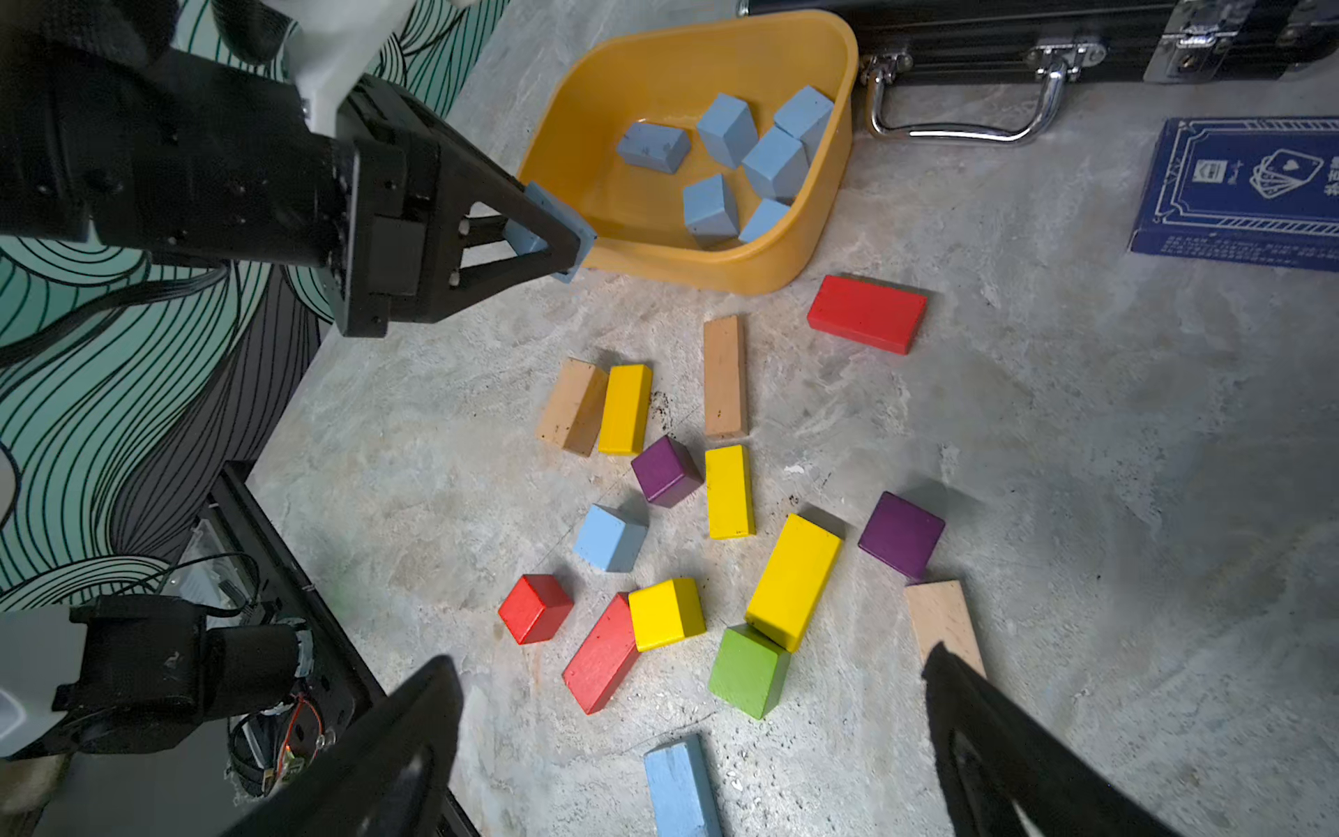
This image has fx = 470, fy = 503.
1. To be placed on the yellow tub at column 653, row 77, does the red wooden block at column 862, row 312 have to go down or up in the frame?
up
2. On screen, is the blue cube at column 727, row 129 positioned down or up compared with the red wooden block at column 862, row 312?
up
3. in this photo, which way does the red wooden block at column 862, row 312 have to slide to end up at the yellow tub at column 653, row 77: right or left?
left
4. Is the red wooden block at column 862, row 312 narrow enough for fingers limited to a 7.7 centimetres opening? Answer yes or no.
yes
